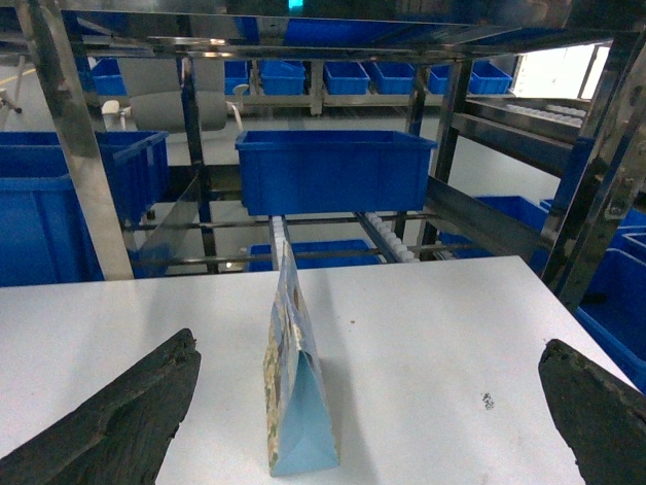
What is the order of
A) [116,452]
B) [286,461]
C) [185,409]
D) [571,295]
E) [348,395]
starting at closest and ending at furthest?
1. [116,452]
2. [185,409]
3. [286,461]
4. [348,395]
5. [571,295]

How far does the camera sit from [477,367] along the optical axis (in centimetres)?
43.9

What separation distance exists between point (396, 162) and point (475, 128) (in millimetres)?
268

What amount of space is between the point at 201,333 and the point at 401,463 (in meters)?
0.26

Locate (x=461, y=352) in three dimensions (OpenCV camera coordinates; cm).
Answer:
(15.6, 12.4, 45.6)

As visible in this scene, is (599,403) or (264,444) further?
(264,444)

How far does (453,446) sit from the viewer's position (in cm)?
35.9

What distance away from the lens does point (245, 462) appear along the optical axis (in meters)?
0.34

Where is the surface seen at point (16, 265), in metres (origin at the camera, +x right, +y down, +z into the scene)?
(-0.434, 0.032, 0.592)

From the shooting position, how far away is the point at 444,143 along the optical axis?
3.968 feet

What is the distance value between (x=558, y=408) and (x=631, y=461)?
21 millimetres

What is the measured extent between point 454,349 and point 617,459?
40.2cm

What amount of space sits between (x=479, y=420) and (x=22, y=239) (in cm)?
62.3

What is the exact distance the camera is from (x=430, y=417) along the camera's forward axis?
385 millimetres

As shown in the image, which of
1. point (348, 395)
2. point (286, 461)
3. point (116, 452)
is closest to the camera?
point (116, 452)

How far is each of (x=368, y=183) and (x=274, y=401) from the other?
2.311ft

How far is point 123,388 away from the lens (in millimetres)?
77

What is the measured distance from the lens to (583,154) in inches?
22.23

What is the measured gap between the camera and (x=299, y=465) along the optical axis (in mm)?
329

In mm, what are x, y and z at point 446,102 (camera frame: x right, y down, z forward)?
(352, -396, 1164)

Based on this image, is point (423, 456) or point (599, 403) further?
point (423, 456)

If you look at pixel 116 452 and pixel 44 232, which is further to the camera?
pixel 44 232

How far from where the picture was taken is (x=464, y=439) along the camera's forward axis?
0.36m
